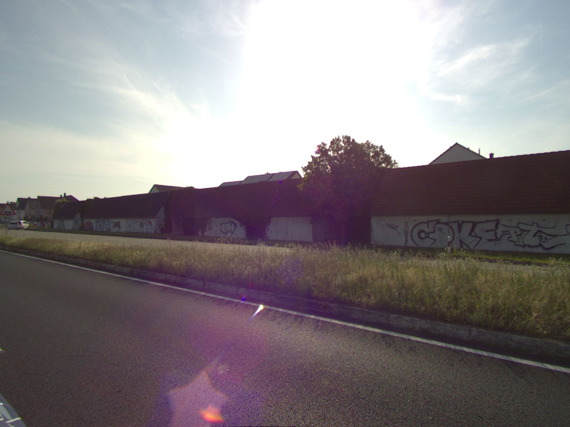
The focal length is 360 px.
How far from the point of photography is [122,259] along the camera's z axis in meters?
10.2

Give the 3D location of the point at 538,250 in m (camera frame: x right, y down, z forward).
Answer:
(15.52, 2.22, 22.65)

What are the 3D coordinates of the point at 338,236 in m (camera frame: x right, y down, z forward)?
(5.17, 2.22, 34.97)

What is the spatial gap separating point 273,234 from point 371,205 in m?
10.2

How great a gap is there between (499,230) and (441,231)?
354cm

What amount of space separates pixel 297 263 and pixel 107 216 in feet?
210

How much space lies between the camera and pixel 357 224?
99.7 ft

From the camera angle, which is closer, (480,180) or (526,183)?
(526,183)

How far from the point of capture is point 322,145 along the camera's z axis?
3227cm

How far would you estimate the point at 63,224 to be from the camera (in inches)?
3021

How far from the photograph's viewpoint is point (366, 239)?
108 ft

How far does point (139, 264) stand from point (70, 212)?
7985cm

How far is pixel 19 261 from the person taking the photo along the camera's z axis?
12.6 metres

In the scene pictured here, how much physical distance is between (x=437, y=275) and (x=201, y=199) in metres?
44.0

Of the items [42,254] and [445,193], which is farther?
[445,193]

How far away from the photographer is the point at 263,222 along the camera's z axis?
3701 centimetres

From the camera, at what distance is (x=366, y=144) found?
3584cm

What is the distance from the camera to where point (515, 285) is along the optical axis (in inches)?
204

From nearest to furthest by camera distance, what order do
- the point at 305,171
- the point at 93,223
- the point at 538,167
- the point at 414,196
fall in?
the point at 538,167, the point at 414,196, the point at 305,171, the point at 93,223

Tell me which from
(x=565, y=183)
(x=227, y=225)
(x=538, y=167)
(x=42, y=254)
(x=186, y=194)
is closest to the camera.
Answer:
(x=42, y=254)

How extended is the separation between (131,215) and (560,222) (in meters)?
54.7

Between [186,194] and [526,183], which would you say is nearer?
[526,183]

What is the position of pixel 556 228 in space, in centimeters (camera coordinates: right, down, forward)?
(1622, 86, 2214)
